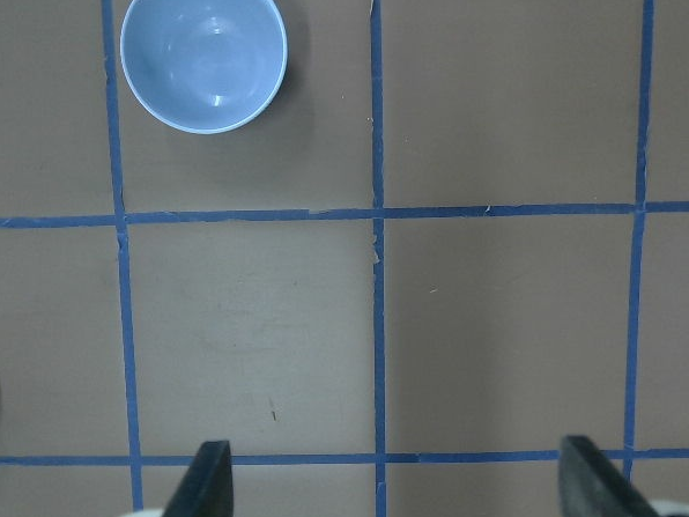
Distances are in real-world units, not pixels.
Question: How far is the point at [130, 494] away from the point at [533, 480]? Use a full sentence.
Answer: The estimated distance from the point at [533, 480] to the point at [130, 494] is 39.9 cm.

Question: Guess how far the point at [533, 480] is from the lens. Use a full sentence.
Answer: The distance from the camera to the point at [533, 480] is 52.3 cm.

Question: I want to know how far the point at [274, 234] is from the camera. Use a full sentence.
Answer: The distance from the camera to the point at [274, 234] is 50.2 cm.

